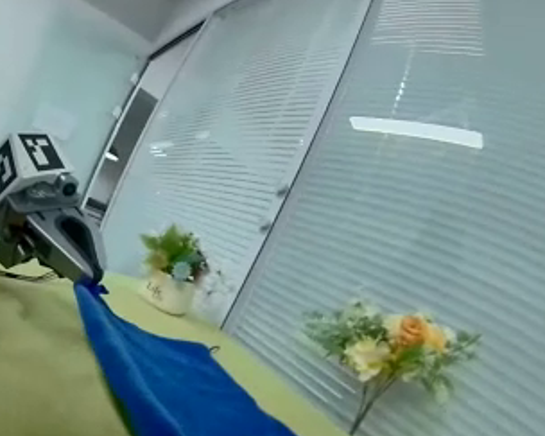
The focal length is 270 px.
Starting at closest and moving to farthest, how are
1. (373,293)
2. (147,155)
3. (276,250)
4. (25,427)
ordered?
(25,427) < (373,293) < (276,250) < (147,155)

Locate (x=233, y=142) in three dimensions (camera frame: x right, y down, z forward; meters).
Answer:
(-0.118, -0.250, 0.933)

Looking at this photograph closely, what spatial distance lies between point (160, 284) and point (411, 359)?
1.540 ft

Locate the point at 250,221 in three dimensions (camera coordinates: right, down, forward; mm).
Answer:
(-57, 8, 731)

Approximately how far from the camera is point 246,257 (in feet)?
2.230

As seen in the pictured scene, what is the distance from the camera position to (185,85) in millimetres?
1407

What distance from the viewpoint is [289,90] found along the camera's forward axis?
886 millimetres

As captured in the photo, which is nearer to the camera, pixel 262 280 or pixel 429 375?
pixel 429 375

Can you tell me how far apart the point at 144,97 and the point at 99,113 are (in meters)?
0.427

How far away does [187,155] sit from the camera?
108.8 centimetres

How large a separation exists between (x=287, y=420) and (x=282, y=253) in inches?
14.89

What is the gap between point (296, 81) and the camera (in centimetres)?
88.5

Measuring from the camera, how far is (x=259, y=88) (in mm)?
990

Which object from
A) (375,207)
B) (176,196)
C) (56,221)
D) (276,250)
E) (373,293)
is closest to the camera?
(56,221)

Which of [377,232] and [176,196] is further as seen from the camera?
[176,196]

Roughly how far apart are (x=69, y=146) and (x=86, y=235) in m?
2.181

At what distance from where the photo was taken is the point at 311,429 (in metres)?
0.321

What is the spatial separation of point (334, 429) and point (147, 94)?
105.82 inches

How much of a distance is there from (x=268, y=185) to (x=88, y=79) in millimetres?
2114

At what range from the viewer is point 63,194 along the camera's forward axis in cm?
27.1

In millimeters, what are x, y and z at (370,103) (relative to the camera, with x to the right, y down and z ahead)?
(238, -279, 691)

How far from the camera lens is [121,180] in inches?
55.98

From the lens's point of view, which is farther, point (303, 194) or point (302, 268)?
point (303, 194)
